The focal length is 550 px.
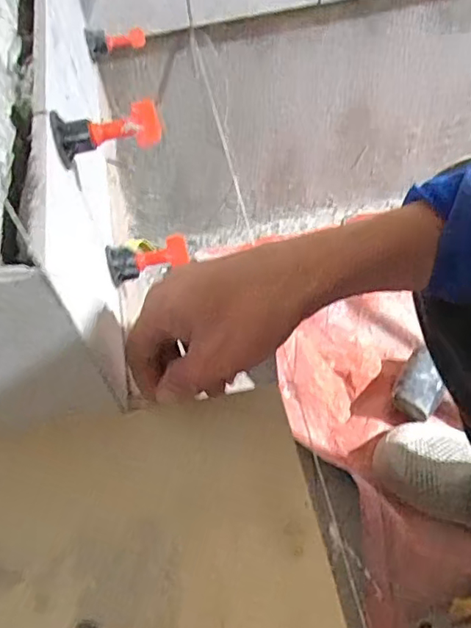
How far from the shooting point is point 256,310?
27.9cm

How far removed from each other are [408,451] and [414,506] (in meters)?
0.066

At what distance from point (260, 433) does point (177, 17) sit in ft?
1.692

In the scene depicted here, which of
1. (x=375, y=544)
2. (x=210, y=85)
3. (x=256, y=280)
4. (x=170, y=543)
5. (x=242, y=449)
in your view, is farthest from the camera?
(x=210, y=85)

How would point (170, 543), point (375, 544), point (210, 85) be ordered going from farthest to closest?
point (210, 85) → point (375, 544) → point (170, 543)

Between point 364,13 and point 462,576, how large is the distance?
683 mm

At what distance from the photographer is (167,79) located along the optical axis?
0.713 metres

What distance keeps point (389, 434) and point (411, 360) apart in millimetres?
114

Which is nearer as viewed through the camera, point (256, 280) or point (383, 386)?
point (256, 280)

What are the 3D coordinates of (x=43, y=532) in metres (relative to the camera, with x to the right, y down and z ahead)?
(-0.109, 0.125, 0.309)

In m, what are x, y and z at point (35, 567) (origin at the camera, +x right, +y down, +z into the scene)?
(-0.111, 0.141, 0.299)

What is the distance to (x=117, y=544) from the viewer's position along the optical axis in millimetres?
306

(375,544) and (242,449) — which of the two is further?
(375,544)

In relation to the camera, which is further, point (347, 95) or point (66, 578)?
point (347, 95)

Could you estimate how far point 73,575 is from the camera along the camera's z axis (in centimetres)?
29.6

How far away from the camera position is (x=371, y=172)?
36.04 inches

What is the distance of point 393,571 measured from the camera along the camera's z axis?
630 mm

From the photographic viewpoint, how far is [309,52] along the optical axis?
727 mm

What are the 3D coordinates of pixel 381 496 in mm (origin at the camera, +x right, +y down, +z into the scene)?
(178, 222, 661)

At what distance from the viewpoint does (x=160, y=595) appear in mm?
290

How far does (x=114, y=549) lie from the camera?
304 millimetres

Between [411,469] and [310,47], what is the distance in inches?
21.53

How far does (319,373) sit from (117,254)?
1.464ft
